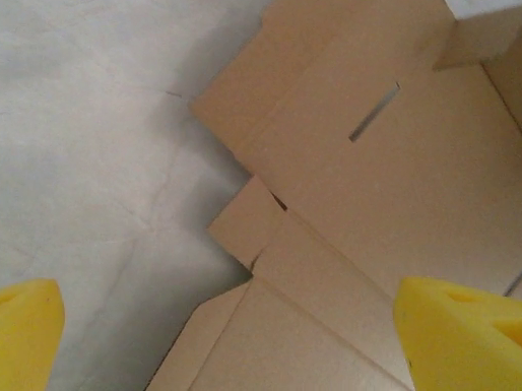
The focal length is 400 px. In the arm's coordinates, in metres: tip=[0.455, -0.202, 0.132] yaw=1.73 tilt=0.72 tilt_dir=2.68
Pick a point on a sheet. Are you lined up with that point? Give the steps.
Sheet: pixel (58, 107)
Going straight down, the gripper lands at: (123, 246)
Error right in the picture ≈ -0.031 m
Error up in the picture ≈ 0.064 m
Picture right, in the arm's axes = (cos(yaw), sin(yaw)) = (cos(1.73), sin(1.73)) = (-0.159, 0.987)
Picture up, in the arm's axes = (-sin(yaw), cos(yaw)) = (-0.987, -0.159)
Move = error right * picture right + error up * picture up = -0.031 * (-0.159, 0.987) + 0.064 * (-0.987, -0.159) = (-0.058, -0.041) m
New position = tip + move = (0.455, -0.202) + (-0.058, -0.041) = (0.397, -0.243) m
Length of the move = sqrt((-0.058)^2 + (-0.041)^2) = 0.071 m
Lined up (within 0.02 m)? 0.071 >= 0.02, so no
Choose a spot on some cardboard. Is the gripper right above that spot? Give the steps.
Cardboard: pixel (393, 168)
Going straight down, the gripper lands at: (123, 246)
Error right in the picture ≈ 0.146 m
Error up in the picture ≈ 0.037 m
Picture right, in the arm's axes = (cos(yaw), sin(yaw)) = (cos(1.73), sin(1.73)) = (-0.159, 0.987)
Picture up, in the arm's axes = (-sin(yaw), cos(yaw)) = (-0.987, -0.159)
Move = error right * picture right + error up * picture up = 0.146 * (-0.159, 0.987) + 0.037 * (-0.987, -0.159) = (-0.060, 0.138) m
New position = tip + move = (0.455, -0.202) + (-0.060, 0.138) = (0.395, -0.064) m
Length of the move = sqrt((-0.060)^2 + 0.138^2) = 0.150 m
Lined up (within 0.02 m)? 0.150 >= 0.02, so no
